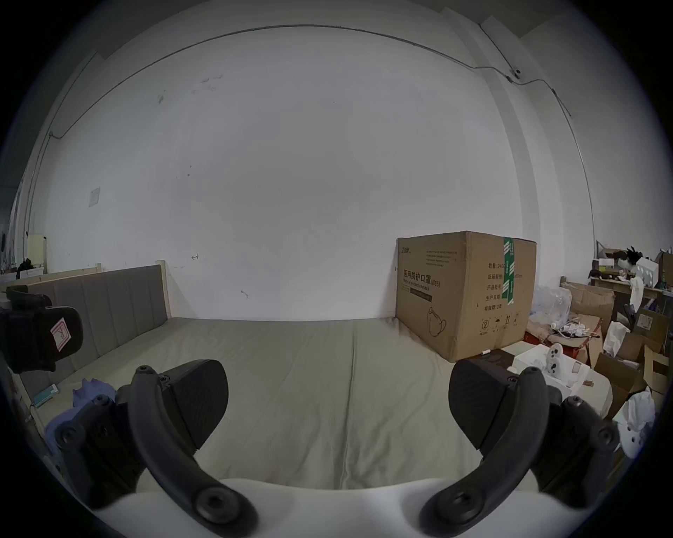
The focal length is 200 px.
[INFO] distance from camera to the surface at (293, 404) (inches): 17.9
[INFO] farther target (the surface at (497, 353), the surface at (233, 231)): surface at (233, 231)
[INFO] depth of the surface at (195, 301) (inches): 41.8
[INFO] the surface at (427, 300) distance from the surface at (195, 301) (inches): 53.0
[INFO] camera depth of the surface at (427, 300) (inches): 33.5
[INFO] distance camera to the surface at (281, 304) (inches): 44.8
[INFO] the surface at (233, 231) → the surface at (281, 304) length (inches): 20.6
